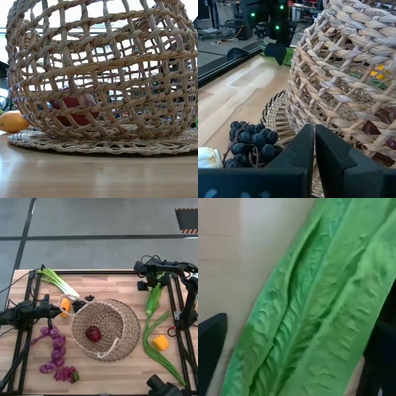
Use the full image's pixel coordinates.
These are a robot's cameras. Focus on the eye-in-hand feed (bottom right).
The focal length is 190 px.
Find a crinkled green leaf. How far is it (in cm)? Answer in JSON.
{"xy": [324, 304], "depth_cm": 9.6}
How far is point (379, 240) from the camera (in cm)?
9.1
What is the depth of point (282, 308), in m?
0.097
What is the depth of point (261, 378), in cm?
10.4
